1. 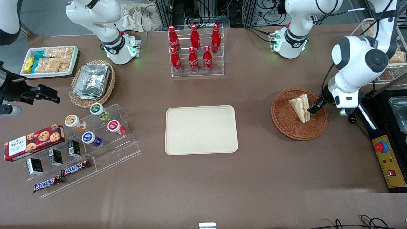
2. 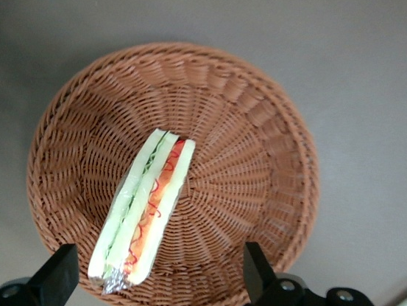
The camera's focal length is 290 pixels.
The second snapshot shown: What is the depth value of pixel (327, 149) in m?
0.333 m
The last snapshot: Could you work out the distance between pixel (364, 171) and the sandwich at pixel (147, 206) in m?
0.257 m
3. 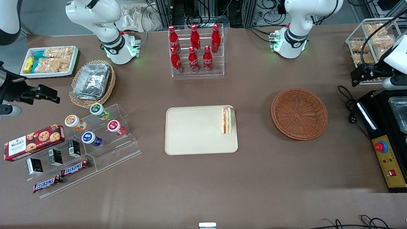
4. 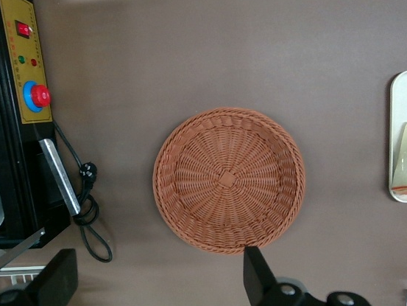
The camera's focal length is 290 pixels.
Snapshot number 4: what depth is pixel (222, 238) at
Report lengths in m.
0.594 m
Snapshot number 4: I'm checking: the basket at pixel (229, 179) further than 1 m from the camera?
no
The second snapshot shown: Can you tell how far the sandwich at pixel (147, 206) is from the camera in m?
0.249 m
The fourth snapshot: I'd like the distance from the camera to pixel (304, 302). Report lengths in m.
0.101 m
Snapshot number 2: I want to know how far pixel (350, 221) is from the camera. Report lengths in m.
0.352 m
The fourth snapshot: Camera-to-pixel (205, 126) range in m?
0.565 m
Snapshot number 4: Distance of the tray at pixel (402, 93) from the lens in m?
0.562 m
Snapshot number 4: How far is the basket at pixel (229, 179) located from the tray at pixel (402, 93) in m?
0.377 m
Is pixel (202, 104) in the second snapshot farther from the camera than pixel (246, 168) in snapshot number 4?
no
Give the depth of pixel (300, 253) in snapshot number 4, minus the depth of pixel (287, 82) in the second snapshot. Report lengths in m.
0.312 m
